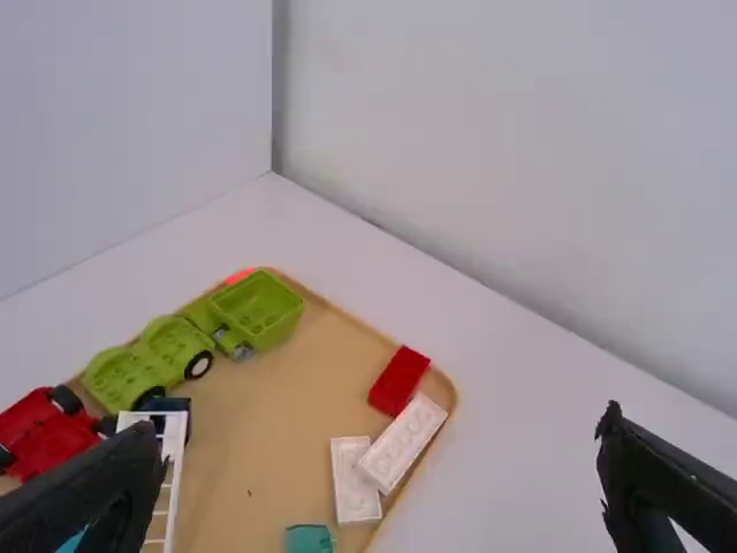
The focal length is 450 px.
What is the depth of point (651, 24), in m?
0.371
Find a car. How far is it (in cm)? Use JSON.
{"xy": [169, 354], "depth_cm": 37.9}
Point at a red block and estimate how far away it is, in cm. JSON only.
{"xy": [393, 391], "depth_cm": 39.5}
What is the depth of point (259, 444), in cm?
36.0
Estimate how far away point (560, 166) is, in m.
0.468
